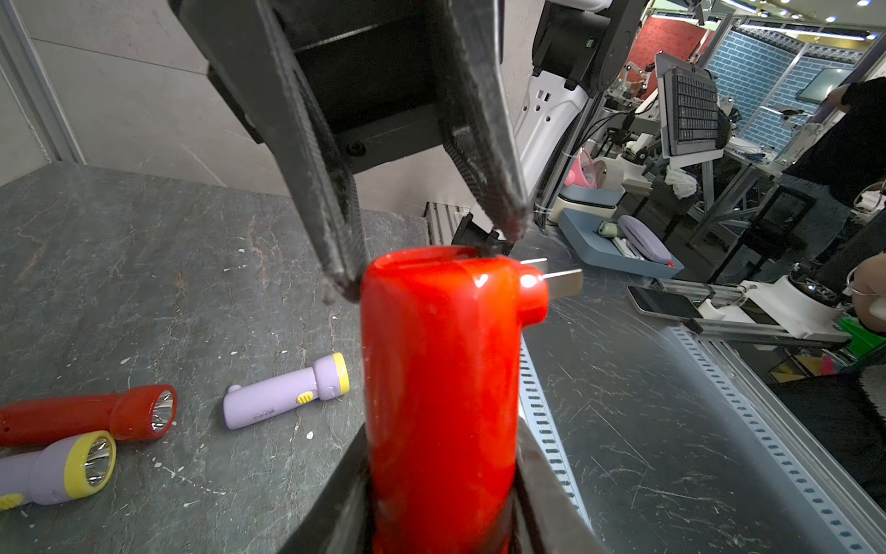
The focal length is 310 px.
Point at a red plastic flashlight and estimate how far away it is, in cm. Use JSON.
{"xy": [447, 304], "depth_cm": 5.7}
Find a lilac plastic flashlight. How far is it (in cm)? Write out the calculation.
Position in the image: (254, 402)
Edge pixels: (279, 375), (290, 409)
Span in the image = sqrt((290 - 279)**2 + (409 - 375)**2) = 36 px
Real span ~ 3.7 cm
Depth = focal length * real span / span in the image = 310 * 3.7 / 36 = 31.9 cm
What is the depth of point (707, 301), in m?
0.70
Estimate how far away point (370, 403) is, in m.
0.07
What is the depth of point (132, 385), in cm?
33.4
